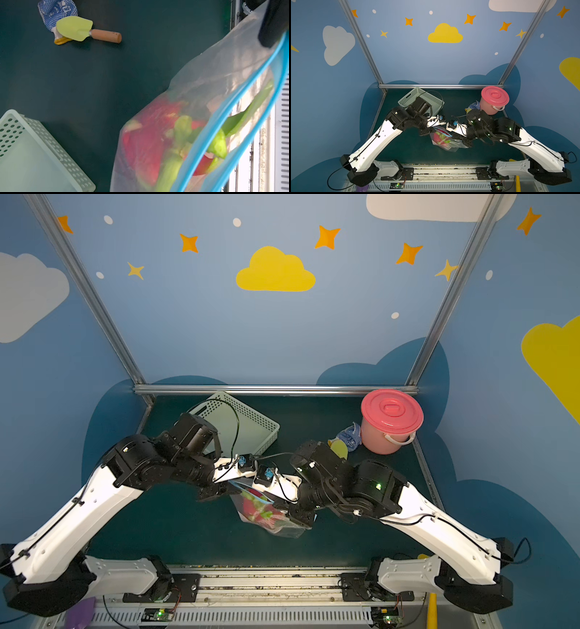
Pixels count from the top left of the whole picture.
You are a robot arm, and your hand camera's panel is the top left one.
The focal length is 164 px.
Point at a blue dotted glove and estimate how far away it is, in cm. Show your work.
Location: (54, 4)
Edge pixels: (41, 17), (73, 1)
Size in the image = √((73 − 41)² + (17 − 1)²) = 36 px
Physical size ≈ 9.5 cm
Depth = focal length × physical size ÷ size in the image = 164 × 9.5 ÷ 36 = 43.3 cm
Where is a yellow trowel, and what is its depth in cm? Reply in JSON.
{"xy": [77, 29], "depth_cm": 42.9}
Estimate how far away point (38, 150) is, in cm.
41.8
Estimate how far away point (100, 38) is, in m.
0.425
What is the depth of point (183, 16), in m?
0.420
